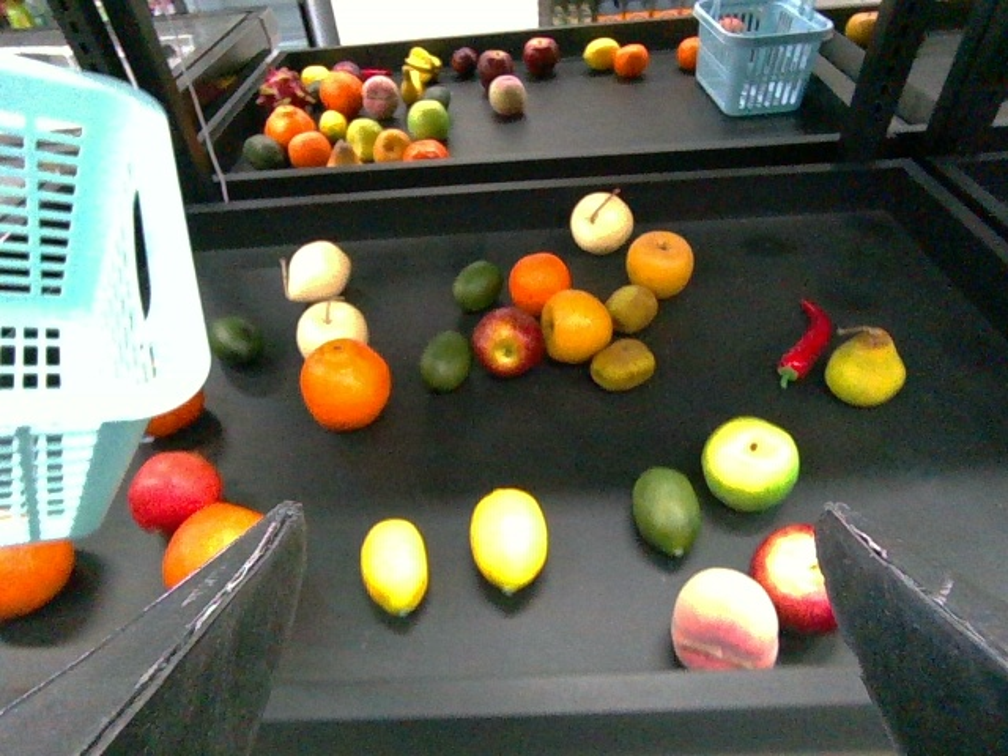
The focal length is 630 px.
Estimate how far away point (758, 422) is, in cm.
59.0
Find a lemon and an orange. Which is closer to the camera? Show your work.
Lemon: pixel (509, 539), depth: about 53.4 cm
Orange: pixel (344, 377), depth: about 65.2 cm
Depths: 53.4 < 65.2
Closer: lemon
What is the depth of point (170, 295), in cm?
34.6
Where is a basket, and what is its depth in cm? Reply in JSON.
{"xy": [103, 331], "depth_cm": 50.2}
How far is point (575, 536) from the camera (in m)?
0.58
